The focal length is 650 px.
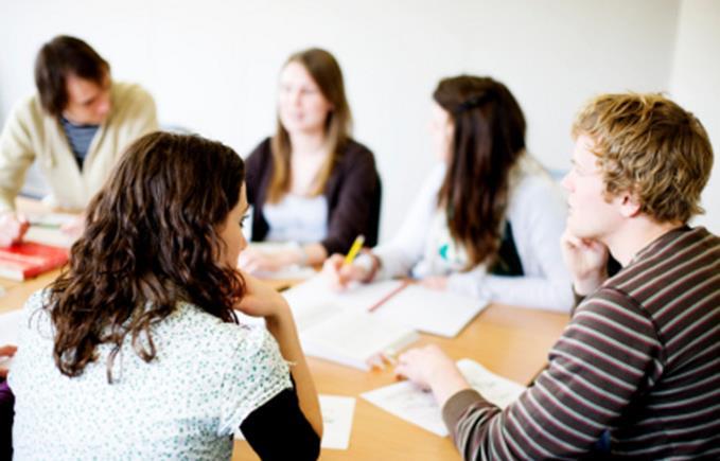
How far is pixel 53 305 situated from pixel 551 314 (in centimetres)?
127

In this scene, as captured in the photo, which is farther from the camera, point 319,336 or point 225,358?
point 319,336

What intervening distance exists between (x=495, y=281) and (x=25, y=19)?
12.6ft

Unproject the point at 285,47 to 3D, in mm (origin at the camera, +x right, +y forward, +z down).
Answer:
(-418, 3656, -1033)

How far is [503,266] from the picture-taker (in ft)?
6.38

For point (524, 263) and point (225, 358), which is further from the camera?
point (524, 263)

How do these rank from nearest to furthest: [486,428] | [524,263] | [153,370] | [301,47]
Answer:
[153,370], [486,428], [524,263], [301,47]

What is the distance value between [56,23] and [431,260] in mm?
3327

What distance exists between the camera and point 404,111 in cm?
347

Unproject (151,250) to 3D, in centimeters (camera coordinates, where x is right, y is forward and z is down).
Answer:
(-28, 87, 3)

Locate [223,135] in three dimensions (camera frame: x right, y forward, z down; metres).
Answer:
(-0.83, 3.96, -0.58)

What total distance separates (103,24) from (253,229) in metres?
2.48

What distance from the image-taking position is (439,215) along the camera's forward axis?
82.5 inches

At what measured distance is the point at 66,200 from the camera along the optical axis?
2.44 meters

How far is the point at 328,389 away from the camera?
129 centimetres

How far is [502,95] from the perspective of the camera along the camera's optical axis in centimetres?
188

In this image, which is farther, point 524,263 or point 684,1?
point 684,1

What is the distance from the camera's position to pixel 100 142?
7.72 feet

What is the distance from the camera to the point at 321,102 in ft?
7.39

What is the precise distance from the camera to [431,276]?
2.03 meters

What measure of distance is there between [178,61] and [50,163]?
1778 millimetres

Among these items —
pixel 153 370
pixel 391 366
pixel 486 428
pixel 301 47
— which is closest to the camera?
pixel 153 370

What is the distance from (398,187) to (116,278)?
282 centimetres
